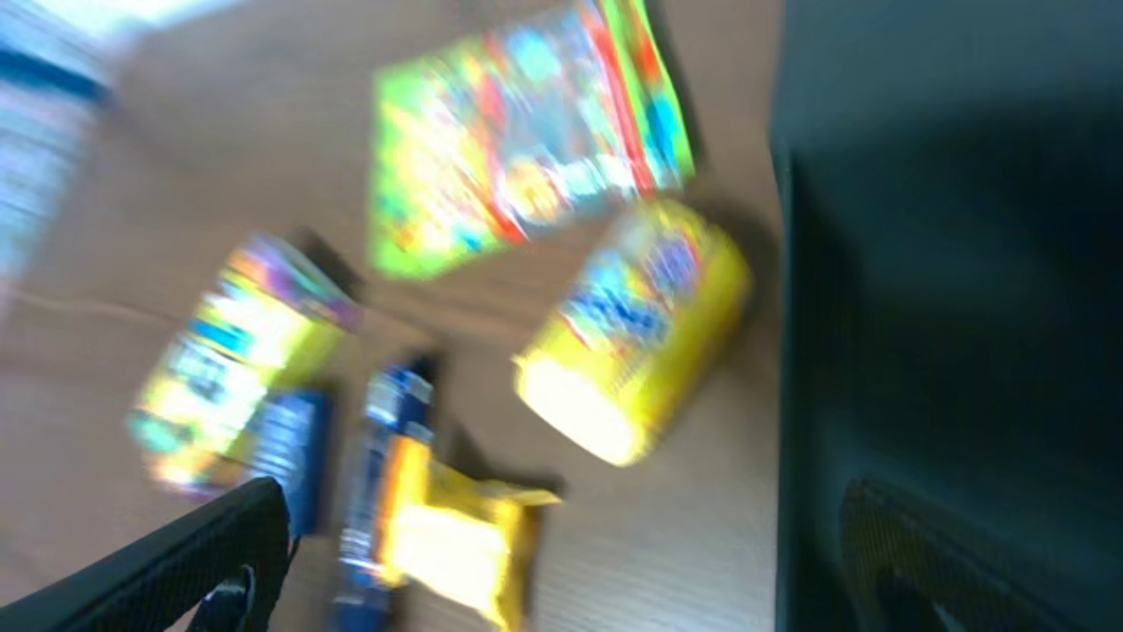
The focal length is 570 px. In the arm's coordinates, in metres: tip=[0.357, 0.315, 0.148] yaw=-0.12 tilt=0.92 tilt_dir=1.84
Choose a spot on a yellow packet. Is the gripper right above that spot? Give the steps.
Yellow packet: pixel (465, 541)
Where the gripper would land: (733, 542)
Offset right in the image ≈ -0.101 m
Offset up in the image ≈ 0.000 m
Image right, in the arm's axes = (cos(yaw), sin(yaw)) = (cos(-0.12), sin(-0.12)) = (0.993, -0.120)
Image up, in the arm's axes = (-sin(yaw), cos(yaw)) = (0.120, 0.993)
Move = offset right * image right + offset up * image up = -0.101 * (0.993, -0.120) + 0.000 * (0.120, 0.993) = (-0.100, 0.012) m
Target = tip + move = (0.357, 0.315) + (-0.100, 0.012) = (0.257, 0.327) m
Distance to move = sqrt((-0.100)^2 + 0.012^2) = 0.101 m
Lined up (within 0.02 m)? 0.101 >= 0.02, so no
